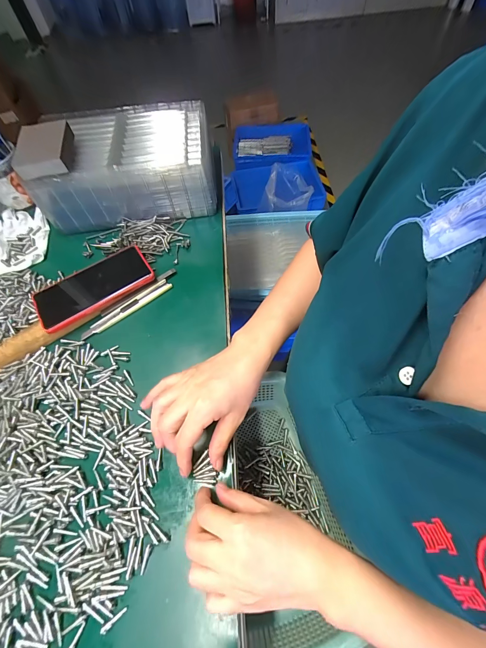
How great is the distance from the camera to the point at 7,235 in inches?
19.63

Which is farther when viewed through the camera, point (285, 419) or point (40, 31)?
point (40, 31)

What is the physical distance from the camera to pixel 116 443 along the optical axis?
13.15 inches

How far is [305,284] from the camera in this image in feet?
1.15

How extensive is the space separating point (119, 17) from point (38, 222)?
2.05 metres

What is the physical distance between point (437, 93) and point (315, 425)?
0.786 feet

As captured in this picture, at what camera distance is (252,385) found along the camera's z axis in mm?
307

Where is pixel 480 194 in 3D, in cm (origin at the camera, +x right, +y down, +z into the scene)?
(11.4, -6.2, 14.3)

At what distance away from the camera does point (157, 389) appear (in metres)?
0.33

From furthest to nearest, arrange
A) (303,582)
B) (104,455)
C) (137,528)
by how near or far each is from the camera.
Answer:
(104,455) > (137,528) > (303,582)

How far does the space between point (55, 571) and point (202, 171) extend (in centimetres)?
50.1

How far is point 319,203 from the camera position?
52.49 inches

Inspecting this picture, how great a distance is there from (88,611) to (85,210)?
0.50 metres

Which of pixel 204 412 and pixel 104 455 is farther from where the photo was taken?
pixel 104 455

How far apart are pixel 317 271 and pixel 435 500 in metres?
0.24

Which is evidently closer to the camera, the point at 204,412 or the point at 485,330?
the point at 485,330

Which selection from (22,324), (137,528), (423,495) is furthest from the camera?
(22,324)

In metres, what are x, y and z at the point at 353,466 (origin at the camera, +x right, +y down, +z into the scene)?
(0.076, 0.097, 0.203)

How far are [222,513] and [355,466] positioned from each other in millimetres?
126

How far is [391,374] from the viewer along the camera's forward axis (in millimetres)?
192

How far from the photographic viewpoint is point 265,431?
459 mm

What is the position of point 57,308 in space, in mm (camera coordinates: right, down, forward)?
(-466, -38, 748)

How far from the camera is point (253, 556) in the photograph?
22.8cm
